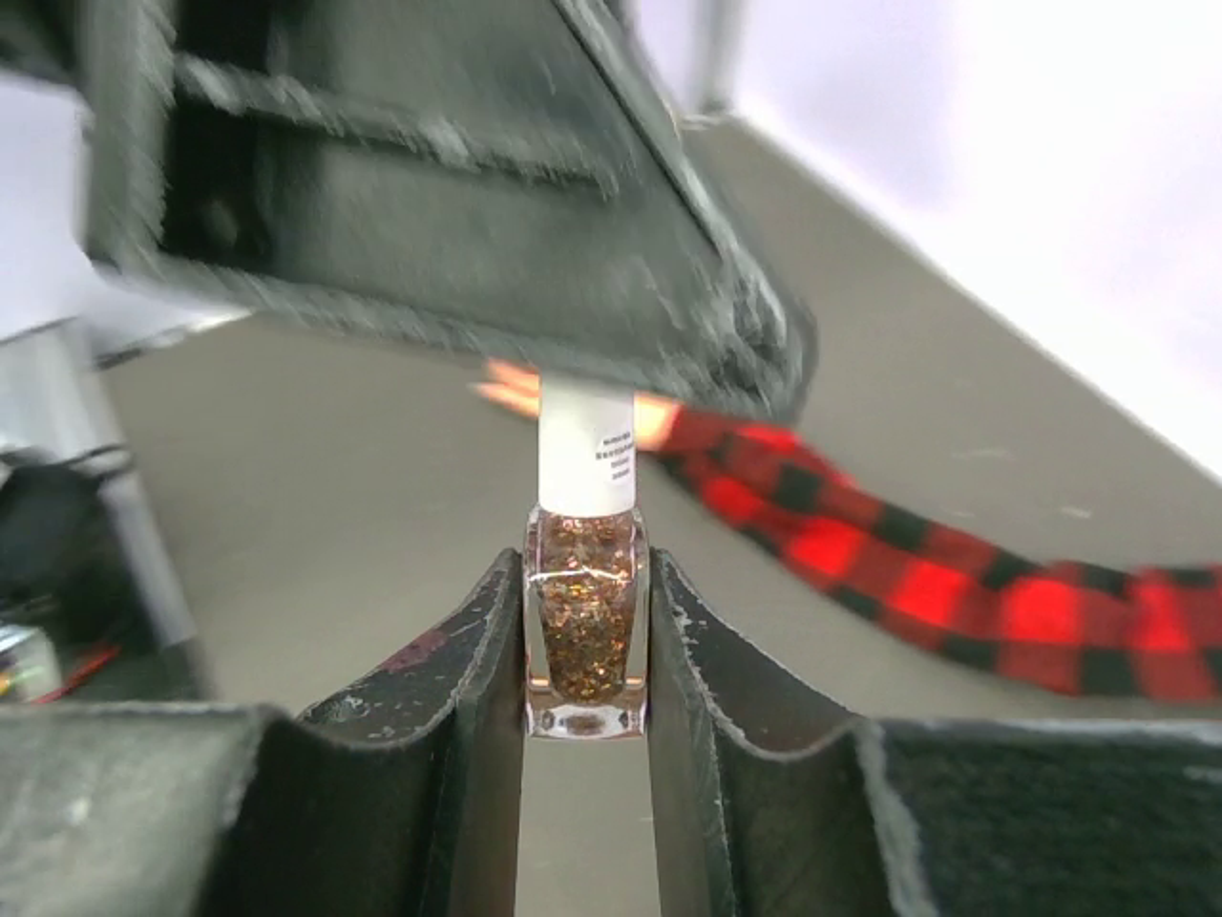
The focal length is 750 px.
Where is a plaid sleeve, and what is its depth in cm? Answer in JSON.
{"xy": [1072, 629], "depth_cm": 44.6}
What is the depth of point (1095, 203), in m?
0.595
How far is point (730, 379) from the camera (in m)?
0.091
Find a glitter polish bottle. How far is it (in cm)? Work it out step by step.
Location: (587, 545)
Edge pixels: (524, 556), (648, 556)
Apparent size = 648 − 524 = 124 px
True size ≈ 2.0 cm
Distance from the camera = focal length × true size / apparent size = 750 × 2.0 / 124 = 12.1 cm
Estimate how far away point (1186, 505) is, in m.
0.567
